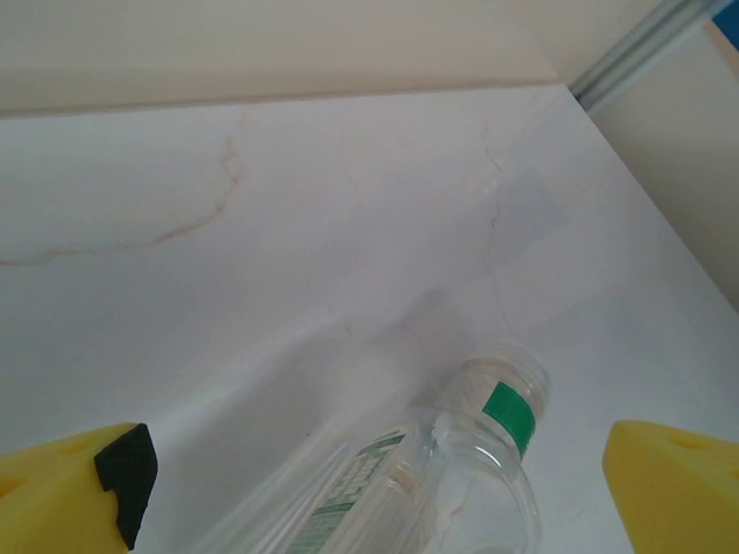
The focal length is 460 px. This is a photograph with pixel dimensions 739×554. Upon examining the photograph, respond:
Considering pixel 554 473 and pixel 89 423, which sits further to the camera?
pixel 554 473

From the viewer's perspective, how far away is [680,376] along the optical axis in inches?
13.98

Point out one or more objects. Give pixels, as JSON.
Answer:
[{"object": "green neck band", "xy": [509, 414]}]

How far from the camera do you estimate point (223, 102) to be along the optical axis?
0.773 feet

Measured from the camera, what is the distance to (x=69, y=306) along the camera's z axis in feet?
0.509

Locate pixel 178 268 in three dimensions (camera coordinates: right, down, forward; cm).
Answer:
(-7.7, -0.3, 18.2)

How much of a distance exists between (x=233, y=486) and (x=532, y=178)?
32.5cm

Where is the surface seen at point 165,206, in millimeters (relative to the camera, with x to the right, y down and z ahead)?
(-87, -30, 191)

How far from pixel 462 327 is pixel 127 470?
19.3cm

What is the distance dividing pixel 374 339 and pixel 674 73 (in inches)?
20.90

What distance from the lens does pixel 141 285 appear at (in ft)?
0.561

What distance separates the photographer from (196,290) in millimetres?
182

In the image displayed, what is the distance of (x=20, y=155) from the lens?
0.169 meters

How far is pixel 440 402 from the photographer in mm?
220

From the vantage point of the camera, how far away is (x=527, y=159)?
1.267 ft

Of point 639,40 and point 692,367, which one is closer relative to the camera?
point 692,367

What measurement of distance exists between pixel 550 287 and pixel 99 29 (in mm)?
289

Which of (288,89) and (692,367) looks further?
(692,367)
